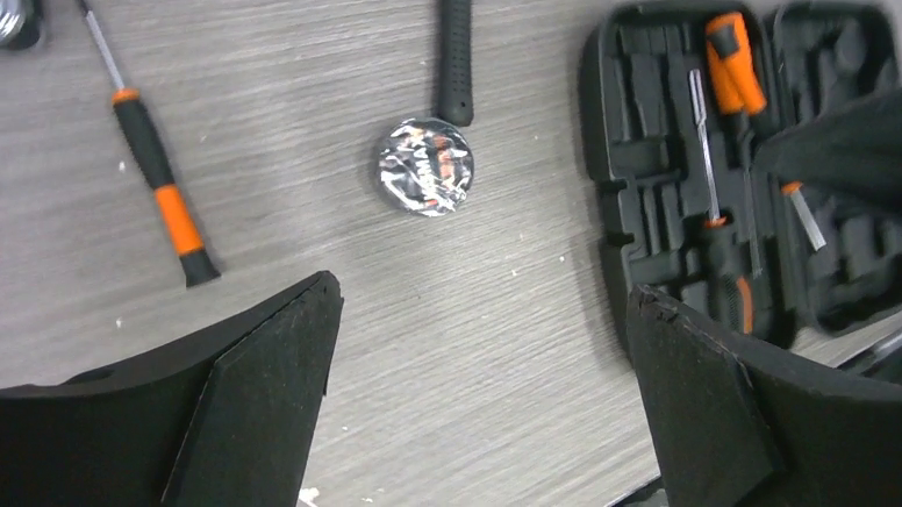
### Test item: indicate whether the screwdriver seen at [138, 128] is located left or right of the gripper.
left

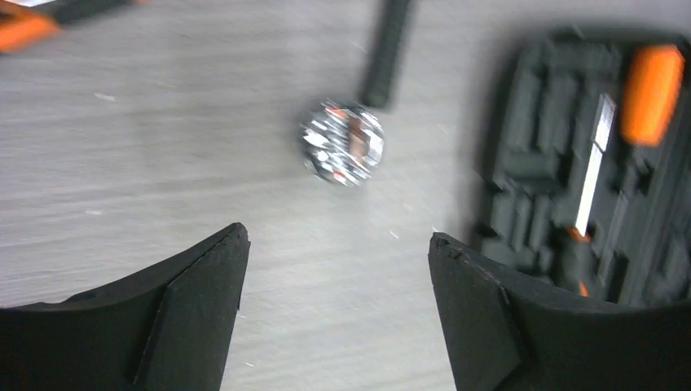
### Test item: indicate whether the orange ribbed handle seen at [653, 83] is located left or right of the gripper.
right

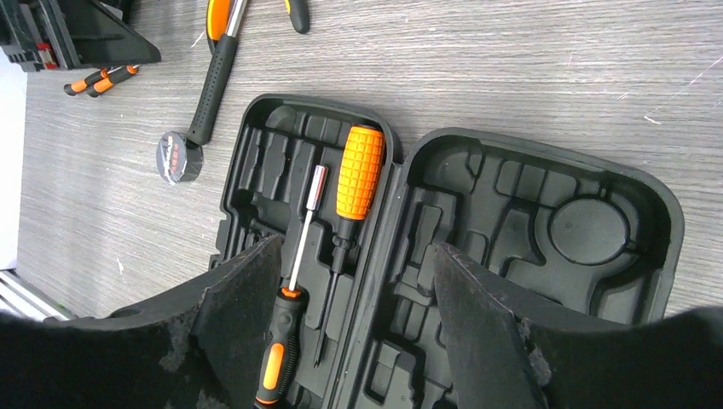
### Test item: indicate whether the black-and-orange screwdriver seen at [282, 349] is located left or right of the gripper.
left

